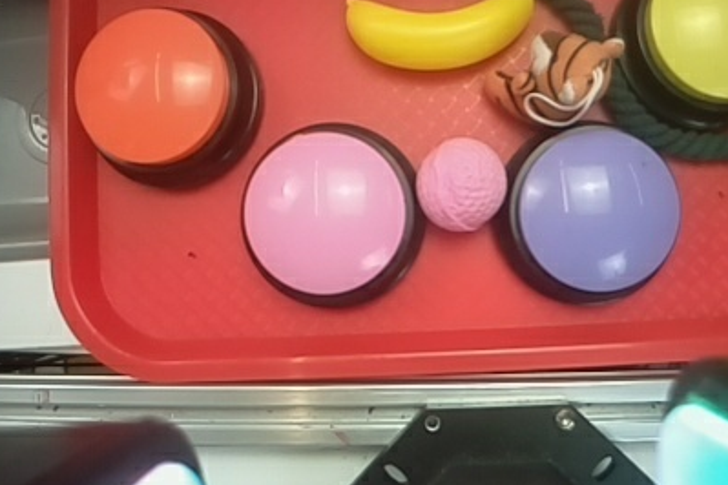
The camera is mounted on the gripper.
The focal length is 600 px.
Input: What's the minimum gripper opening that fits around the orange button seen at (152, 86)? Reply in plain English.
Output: Around 70 millimetres across.
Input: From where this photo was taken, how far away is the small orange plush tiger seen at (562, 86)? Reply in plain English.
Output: 239 millimetres from the camera.
